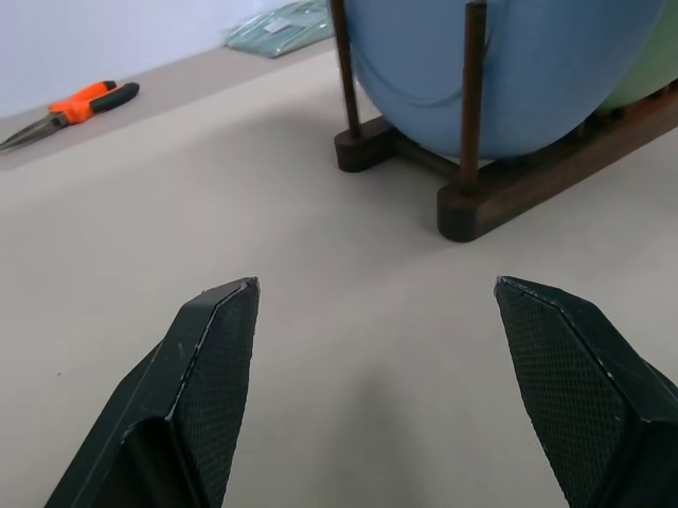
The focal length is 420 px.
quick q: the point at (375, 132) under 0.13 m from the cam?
no
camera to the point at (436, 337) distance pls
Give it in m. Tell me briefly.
I'd estimate 0.149 m.
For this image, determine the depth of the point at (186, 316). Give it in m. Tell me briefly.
Maybe 0.074 m.
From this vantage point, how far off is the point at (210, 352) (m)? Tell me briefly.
The depth is 0.070 m.
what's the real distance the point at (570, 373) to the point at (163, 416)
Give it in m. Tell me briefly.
Approximately 0.065 m.
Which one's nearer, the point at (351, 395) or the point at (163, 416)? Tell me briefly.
The point at (163, 416).
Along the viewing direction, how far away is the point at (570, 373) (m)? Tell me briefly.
I'd estimate 0.070 m.
